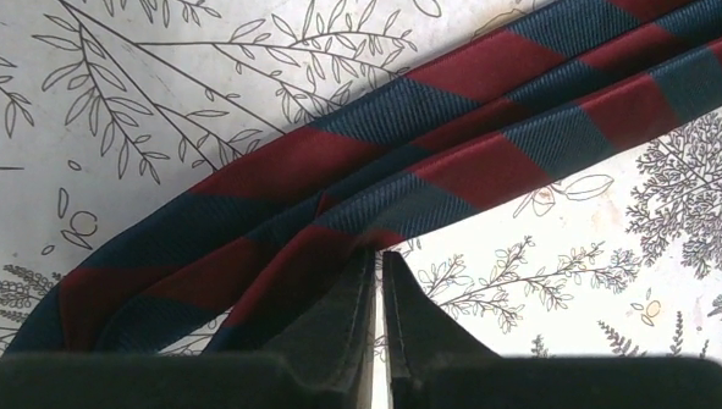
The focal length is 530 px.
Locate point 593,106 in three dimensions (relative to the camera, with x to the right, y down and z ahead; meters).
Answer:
(0.068, -0.029, 0.150)

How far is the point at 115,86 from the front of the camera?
0.120 metres

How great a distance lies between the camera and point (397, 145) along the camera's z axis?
143mm

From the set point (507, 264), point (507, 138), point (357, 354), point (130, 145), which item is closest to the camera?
point (357, 354)

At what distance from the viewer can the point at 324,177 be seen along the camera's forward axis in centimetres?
13.9

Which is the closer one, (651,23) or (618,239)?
(651,23)

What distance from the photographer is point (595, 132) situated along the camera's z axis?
155 millimetres

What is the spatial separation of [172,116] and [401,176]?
0.058 meters

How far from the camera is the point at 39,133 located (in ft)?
0.386

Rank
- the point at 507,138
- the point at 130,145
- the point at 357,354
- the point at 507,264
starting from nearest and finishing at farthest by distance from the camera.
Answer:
the point at 357,354, the point at 130,145, the point at 507,138, the point at 507,264

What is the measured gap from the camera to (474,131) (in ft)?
0.481

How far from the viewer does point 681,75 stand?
156 mm

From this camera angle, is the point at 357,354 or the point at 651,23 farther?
the point at 651,23

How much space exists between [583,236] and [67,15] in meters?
0.162

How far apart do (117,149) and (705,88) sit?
0.173 metres

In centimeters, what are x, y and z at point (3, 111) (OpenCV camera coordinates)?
(-7.6, -2.0, 11.4)

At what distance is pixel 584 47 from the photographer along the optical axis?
0.154 m

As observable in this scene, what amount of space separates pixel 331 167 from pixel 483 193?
0.045 metres

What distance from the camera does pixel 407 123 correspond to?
14.2 cm

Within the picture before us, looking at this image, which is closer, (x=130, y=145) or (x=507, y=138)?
(x=130, y=145)

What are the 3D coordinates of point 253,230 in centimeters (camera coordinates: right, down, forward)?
(-2.7, 0.6, 13.3)
